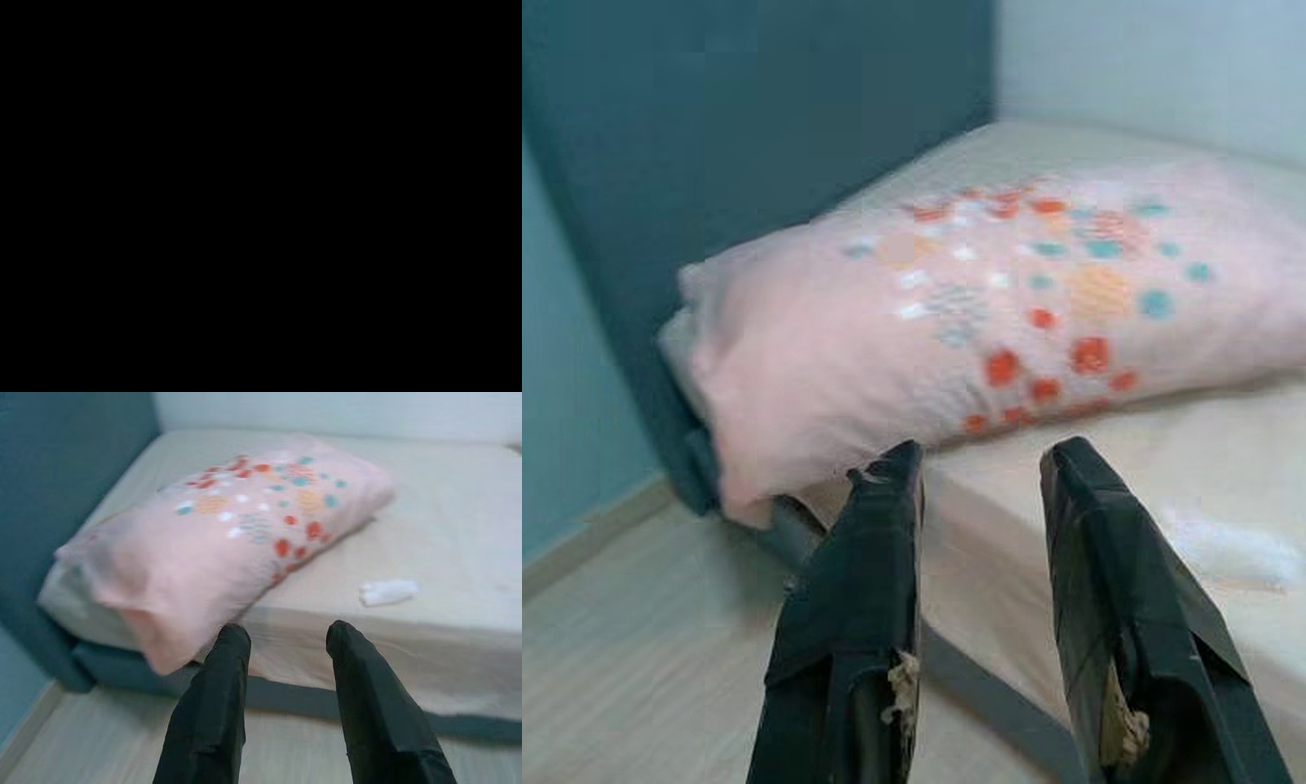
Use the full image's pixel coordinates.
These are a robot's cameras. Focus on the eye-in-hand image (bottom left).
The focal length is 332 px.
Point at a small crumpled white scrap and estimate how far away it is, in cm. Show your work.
Location: (389, 591)
Edges: (360, 595), (418, 588)
Size in the image = sqrt((418 - 360)^2 + (595 - 588)^2) = 58 px
Real size: about 11.3 cm
Distance = focal length * real size / size in the image = 332 * 11.3 / 58 = 64.7 cm
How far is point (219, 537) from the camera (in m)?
0.52
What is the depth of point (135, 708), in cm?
91.4
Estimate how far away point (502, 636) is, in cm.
55.7
